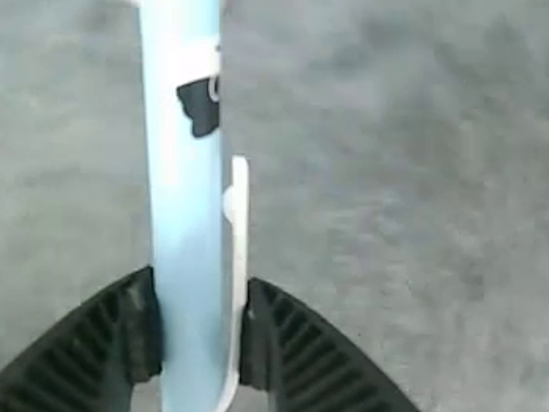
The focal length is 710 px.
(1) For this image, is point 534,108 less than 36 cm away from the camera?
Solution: Yes
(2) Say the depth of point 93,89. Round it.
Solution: About 21 cm
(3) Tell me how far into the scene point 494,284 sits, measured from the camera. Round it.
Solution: About 24 cm
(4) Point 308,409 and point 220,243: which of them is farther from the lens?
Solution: Point 220,243
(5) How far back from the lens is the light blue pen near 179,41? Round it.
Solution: About 10 cm
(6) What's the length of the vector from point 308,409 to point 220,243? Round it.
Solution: About 3 cm
